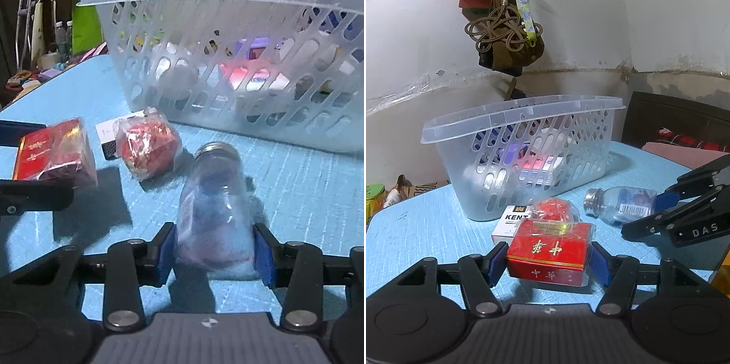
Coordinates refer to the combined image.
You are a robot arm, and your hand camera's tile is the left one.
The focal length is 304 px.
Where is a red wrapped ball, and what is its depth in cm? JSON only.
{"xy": [147, 146], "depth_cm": 19.7}
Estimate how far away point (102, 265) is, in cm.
8.6
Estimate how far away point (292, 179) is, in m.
0.205
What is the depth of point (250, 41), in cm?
19.0
